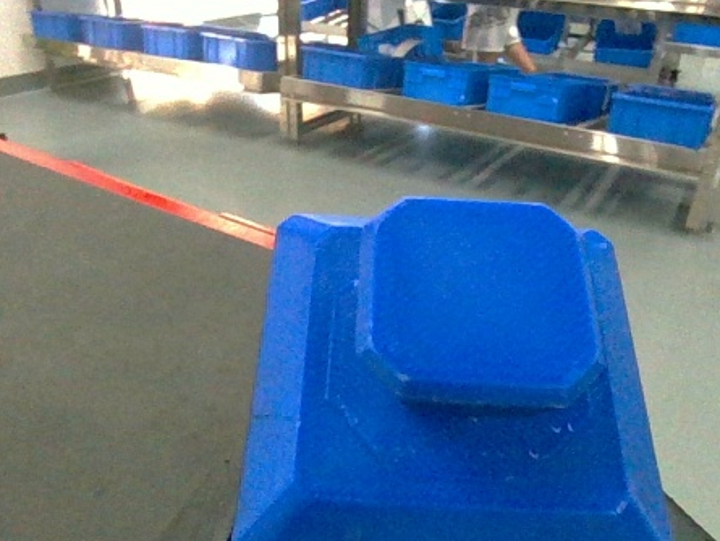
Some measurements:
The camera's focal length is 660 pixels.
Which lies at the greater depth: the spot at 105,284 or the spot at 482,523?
The spot at 105,284
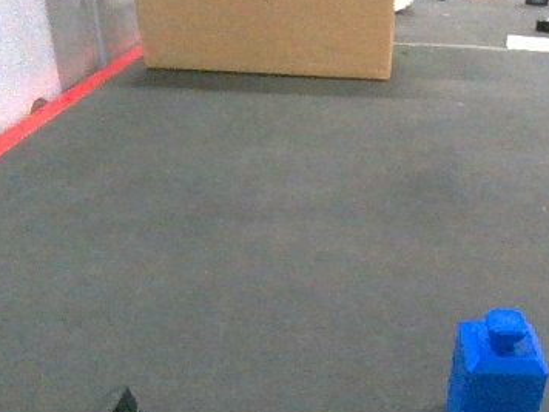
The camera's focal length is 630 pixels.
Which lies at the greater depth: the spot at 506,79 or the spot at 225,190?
The spot at 506,79
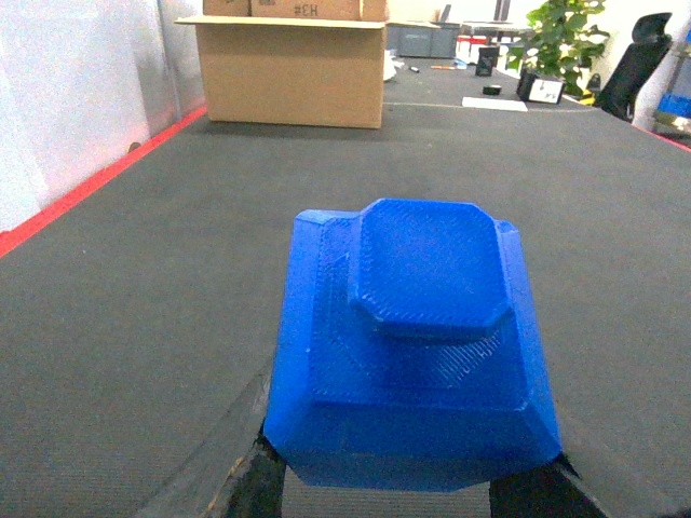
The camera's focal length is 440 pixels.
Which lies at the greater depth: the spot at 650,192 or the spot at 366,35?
The spot at 366,35
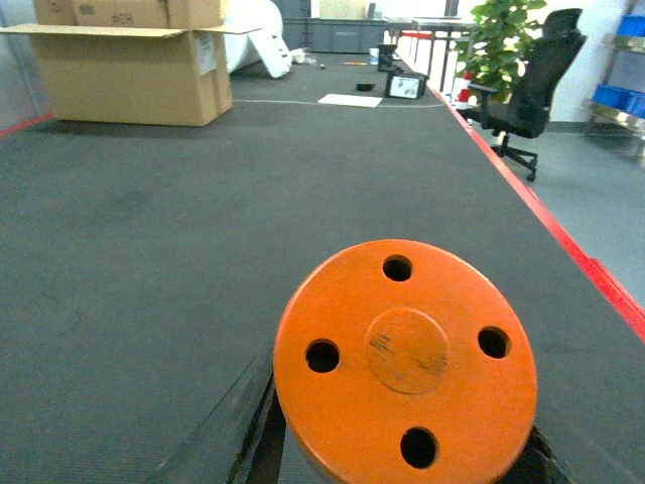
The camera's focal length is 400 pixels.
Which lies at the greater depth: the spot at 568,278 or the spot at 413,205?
The spot at 413,205
